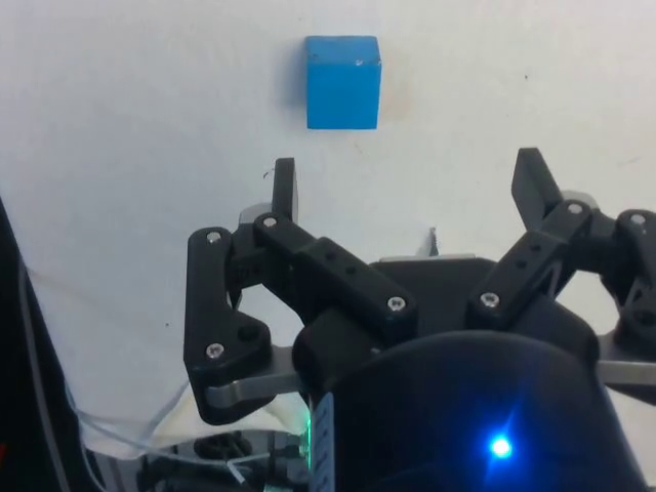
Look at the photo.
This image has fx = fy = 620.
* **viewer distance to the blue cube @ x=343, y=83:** 16.7 in
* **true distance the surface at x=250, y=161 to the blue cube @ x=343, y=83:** 5.0 in
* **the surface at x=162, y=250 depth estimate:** 22.8 in
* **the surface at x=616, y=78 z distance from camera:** 18.8 in
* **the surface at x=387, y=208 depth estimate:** 21.7 in
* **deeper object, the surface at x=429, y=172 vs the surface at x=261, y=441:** the surface at x=261, y=441
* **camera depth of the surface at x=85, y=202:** 21.4 in
